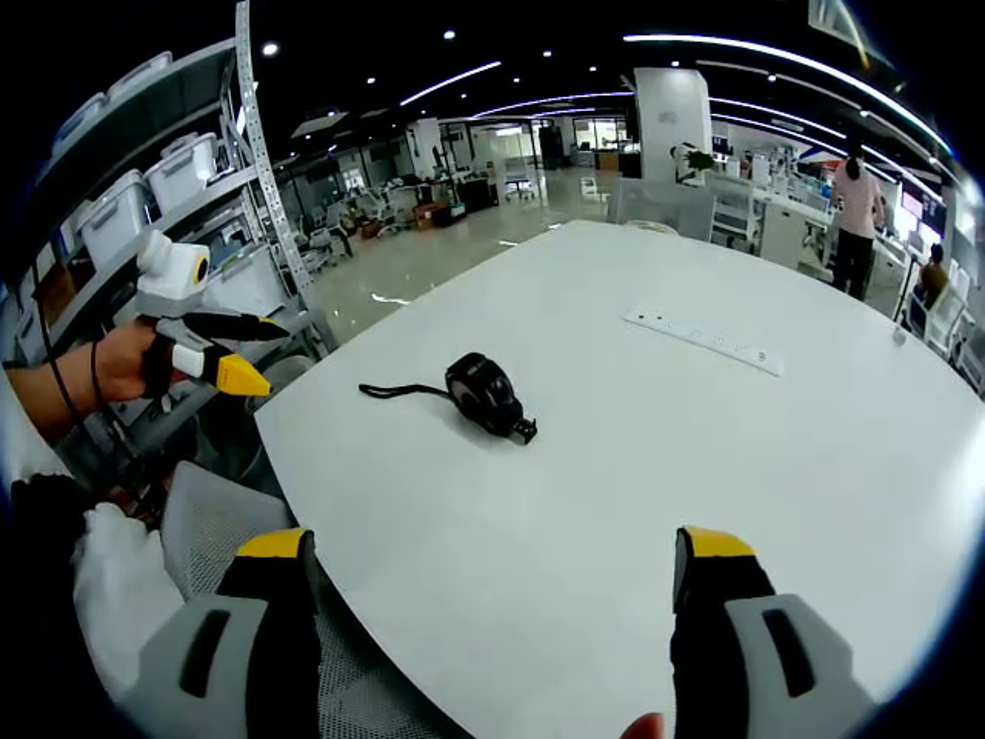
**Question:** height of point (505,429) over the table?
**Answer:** 0.015 meters

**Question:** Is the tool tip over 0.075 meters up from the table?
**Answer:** Yes

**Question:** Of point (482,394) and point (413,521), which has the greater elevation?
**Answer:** Point (482,394)

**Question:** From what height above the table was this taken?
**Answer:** 0.300 meters

